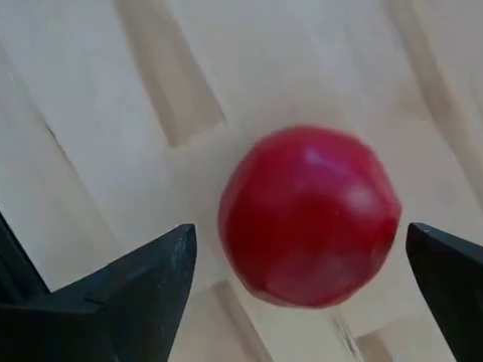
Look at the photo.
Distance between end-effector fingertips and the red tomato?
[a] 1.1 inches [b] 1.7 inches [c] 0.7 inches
c
